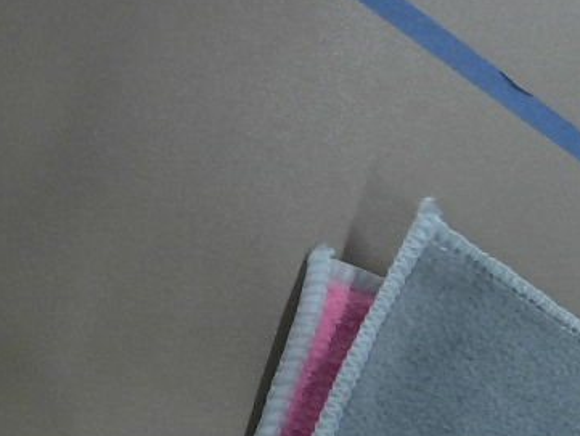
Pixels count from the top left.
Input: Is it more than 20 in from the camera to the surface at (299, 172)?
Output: Nope.
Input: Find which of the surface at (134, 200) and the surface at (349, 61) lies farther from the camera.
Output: The surface at (349, 61).
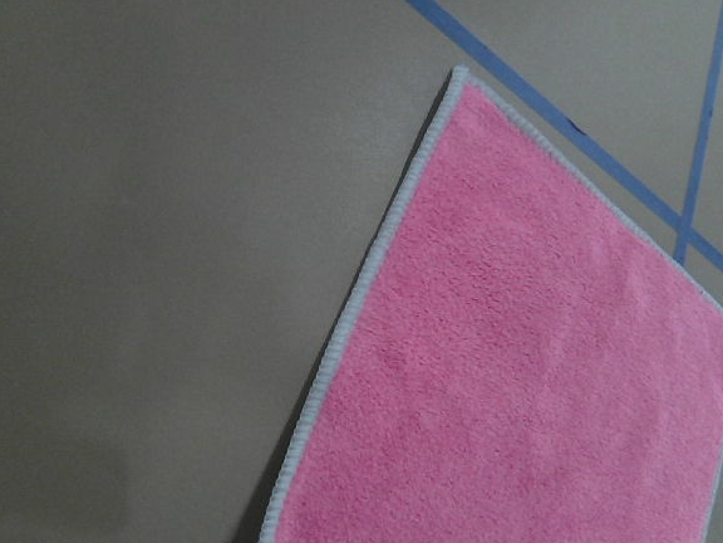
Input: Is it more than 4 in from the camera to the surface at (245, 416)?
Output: Yep.
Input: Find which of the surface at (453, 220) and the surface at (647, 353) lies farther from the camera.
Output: The surface at (647, 353).
